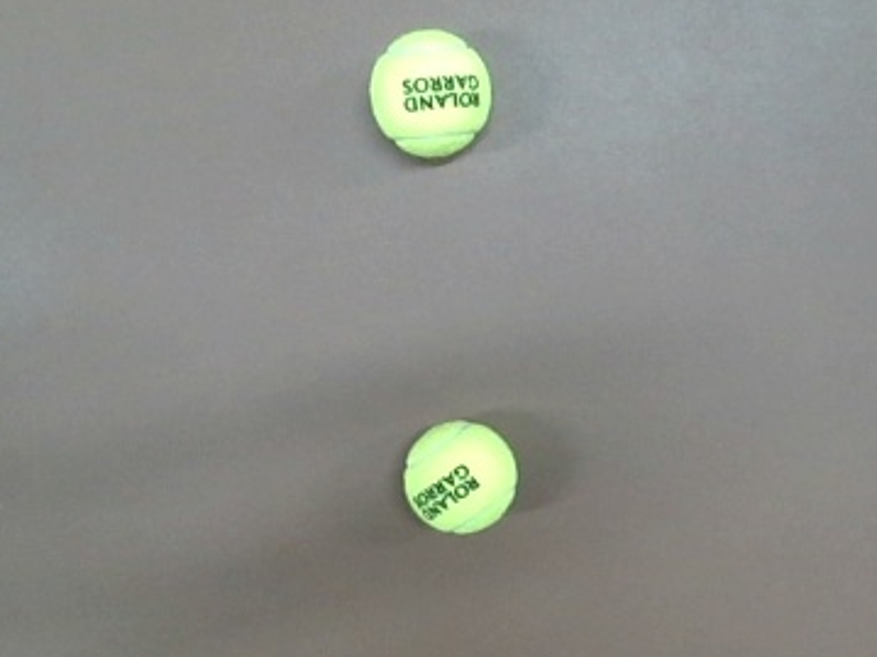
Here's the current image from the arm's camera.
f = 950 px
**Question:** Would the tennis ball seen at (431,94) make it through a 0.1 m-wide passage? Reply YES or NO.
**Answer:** YES.

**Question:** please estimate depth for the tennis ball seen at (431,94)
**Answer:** 50.5 cm.

